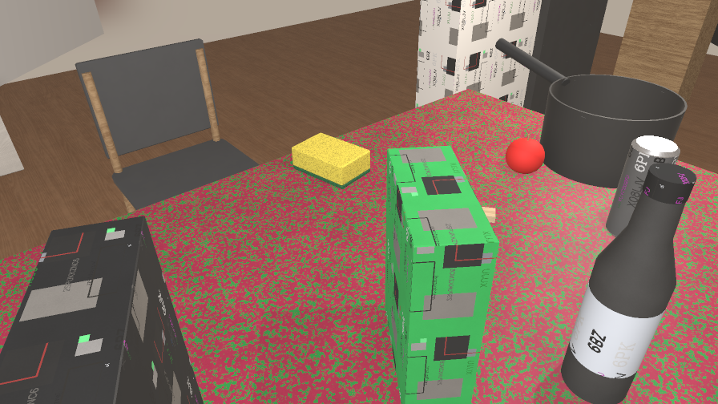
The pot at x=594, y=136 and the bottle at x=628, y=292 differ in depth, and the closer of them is the bottle.
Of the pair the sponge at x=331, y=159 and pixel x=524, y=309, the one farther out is the sponge at x=331, y=159.
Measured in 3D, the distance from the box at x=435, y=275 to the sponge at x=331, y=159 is 17.8 in.
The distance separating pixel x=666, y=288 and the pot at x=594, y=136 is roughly 16.1 in.
